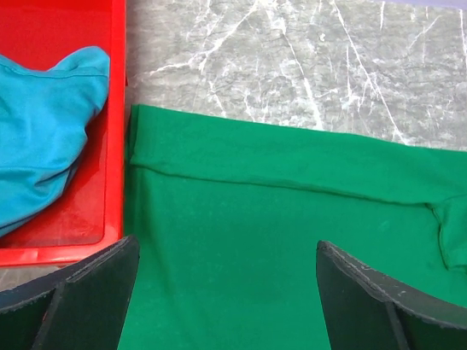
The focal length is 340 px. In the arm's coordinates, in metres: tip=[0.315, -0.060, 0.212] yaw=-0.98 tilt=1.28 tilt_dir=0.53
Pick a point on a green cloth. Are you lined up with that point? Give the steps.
Green cloth: at (234, 201)
Going straight down, the gripper lands at: (197, 300)
Error right in the picture ≈ 0.034 m
Error up in the picture ≈ 0.107 m
Picture right, in the arm's axes = (cos(yaw), sin(yaw)) = (cos(-0.98), sin(-0.98)) = (0.557, -0.830)
Picture up, in the arm's axes = (-sin(yaw), cos(yaw)) = (0.830, 0.557)
Move = error right * picture right + error up * picture up = 0.034 * (0.557, -0.830) + 0.107 * (0.830, 0.557) = (0.108, 0.031) m
Target = tip + move = (0.315, -0.060) + (0.108, 0.031) = (0.423, -0.029) m
Length of the move = sqrt(0.108^2 + 0.031^2) = 0.112 m
Lined up (within 0.02 m)? 0.112 >= 0.02, so no
